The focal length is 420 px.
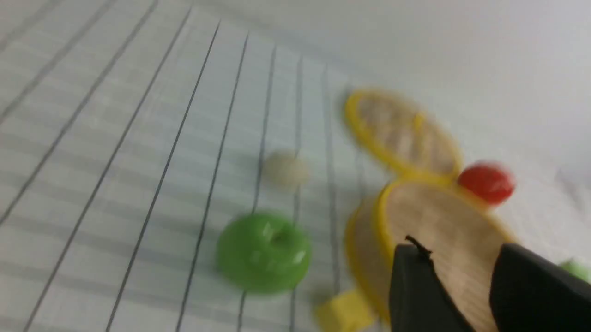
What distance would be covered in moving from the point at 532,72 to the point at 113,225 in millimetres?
741

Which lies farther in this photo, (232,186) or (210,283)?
(232,186)

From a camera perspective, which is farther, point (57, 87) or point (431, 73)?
point (431, 73)

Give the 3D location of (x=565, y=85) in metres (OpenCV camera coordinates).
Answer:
(0.491, -0.157, 0.769)

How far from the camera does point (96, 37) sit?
0.467 meters

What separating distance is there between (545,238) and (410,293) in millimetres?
749

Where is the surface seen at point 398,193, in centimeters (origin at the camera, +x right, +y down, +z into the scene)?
(11.9, 2.7, 49.4)

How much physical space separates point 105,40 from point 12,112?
15.0cm

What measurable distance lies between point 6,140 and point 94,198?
8.5 cm

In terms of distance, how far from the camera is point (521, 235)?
688 millimetres

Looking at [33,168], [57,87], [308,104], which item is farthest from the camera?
[308,104]

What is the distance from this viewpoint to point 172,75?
0.492 meters

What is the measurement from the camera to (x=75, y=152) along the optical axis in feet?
1.199

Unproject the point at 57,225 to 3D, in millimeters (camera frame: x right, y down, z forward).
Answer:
(-182, 41, 317)

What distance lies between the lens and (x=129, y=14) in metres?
0.518

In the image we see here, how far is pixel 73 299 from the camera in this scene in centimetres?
29.1

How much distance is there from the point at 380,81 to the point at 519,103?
0.917 feet

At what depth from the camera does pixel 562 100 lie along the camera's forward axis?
2.602 feet

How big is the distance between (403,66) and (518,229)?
1.134ft

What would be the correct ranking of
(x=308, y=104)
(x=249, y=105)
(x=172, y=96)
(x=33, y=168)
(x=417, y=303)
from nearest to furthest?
(x=417, y=303) < (x=33, y=168) < (x=172, y=96) < (x=249, y=105) < (x=308, y=104)

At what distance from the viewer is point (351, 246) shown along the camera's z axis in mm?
451

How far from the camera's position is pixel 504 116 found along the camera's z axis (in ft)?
2.744
